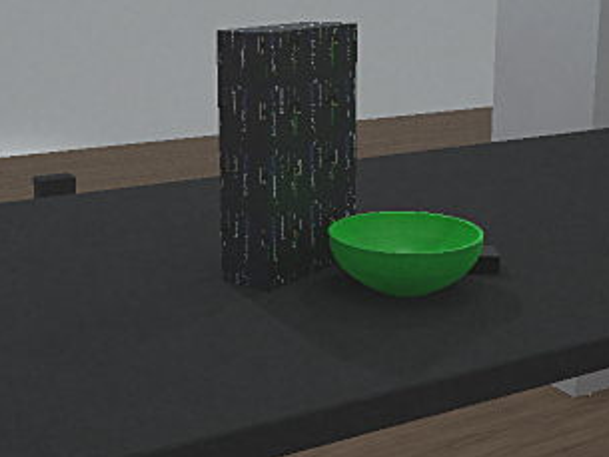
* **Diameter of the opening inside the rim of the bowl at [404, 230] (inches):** 5
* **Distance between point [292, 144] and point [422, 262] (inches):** 7
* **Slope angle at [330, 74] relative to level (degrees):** 90
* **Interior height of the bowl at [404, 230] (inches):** 2
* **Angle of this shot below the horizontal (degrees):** 16
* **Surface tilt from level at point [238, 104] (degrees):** 90
